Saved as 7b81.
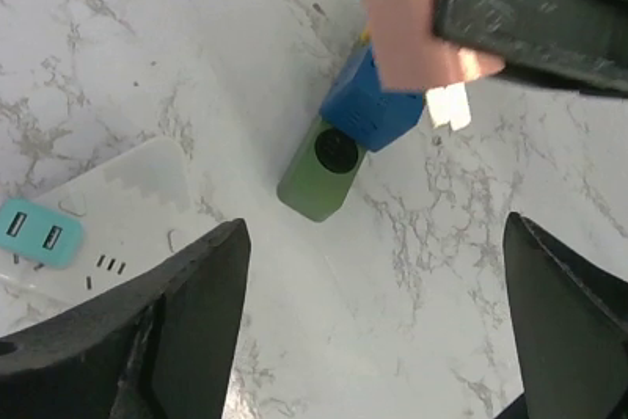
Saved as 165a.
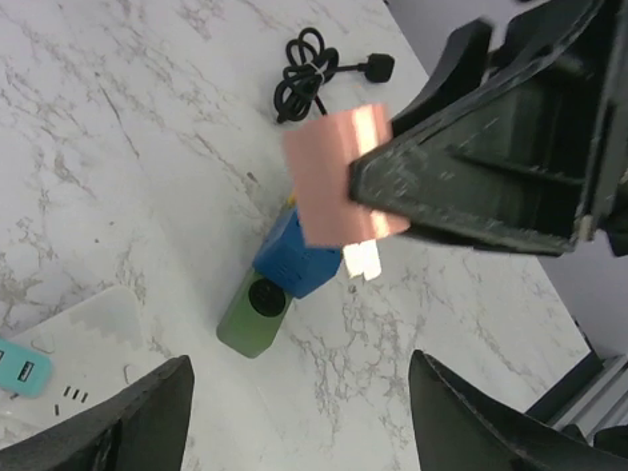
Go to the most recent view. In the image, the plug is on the left.
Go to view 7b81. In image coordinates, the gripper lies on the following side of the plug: right.
